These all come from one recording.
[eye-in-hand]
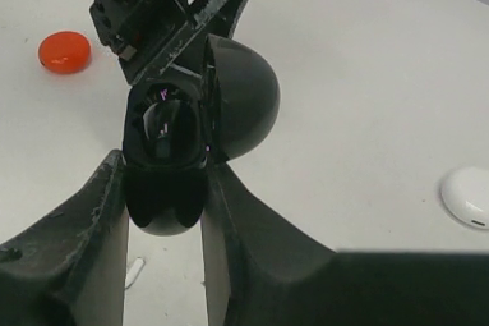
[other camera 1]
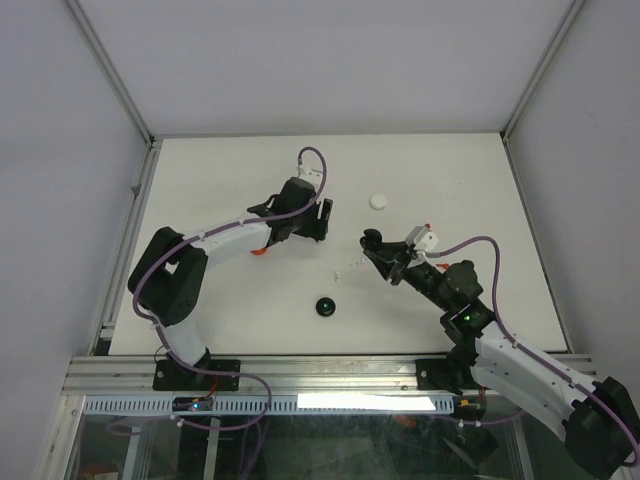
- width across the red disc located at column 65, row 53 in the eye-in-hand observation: 5cm
